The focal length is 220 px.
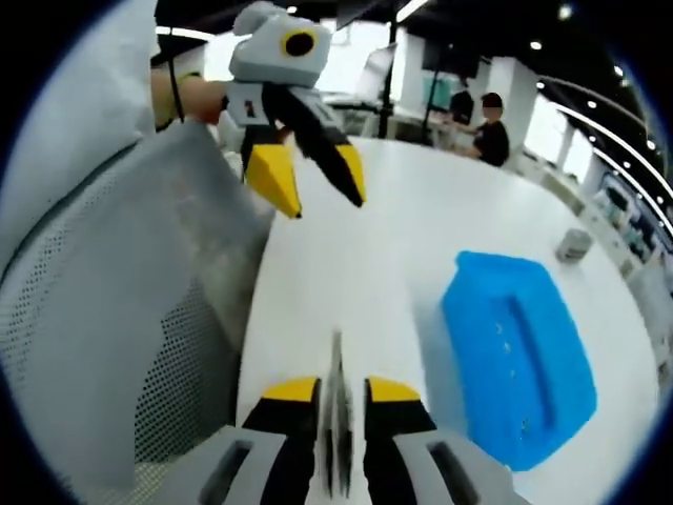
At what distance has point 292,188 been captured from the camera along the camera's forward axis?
116mm

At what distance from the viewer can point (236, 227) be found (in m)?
0.207

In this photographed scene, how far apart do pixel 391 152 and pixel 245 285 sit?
0.499m

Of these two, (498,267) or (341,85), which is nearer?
(498,267)

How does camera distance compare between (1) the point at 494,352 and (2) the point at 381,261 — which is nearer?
(1) the point at 494,352

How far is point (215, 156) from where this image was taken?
0.577 ft

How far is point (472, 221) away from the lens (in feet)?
0.999

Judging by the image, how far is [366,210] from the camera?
0.289 metres

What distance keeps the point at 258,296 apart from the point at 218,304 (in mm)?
39

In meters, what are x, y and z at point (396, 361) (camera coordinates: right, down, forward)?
(0.042, 0.069, 0.151)

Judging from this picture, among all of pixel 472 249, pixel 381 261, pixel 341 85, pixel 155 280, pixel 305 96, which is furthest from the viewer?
pixel 341 85

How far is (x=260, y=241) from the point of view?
239mm

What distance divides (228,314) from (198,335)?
0.038 metres

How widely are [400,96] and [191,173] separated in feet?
13.547

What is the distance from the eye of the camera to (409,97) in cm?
287.3

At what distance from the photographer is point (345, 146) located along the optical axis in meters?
0.148

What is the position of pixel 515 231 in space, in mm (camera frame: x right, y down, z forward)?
(318, -66, 307)

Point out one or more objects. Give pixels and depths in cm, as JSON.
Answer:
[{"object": "tweezers", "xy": [337, 426], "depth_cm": 11.5}]
